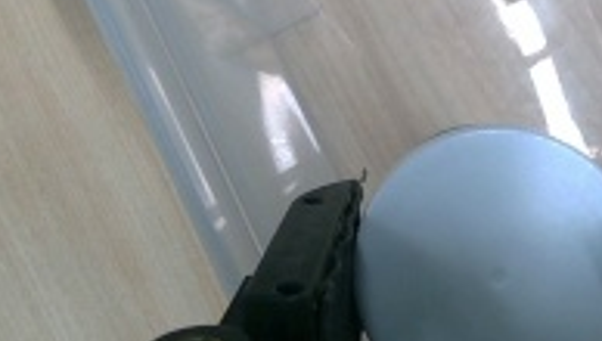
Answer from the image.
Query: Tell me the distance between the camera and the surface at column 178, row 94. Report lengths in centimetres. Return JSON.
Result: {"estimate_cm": 20.6}
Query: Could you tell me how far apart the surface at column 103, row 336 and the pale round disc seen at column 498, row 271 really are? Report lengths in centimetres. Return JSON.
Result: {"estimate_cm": 15.9}
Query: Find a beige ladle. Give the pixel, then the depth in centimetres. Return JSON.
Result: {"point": null, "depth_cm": null}
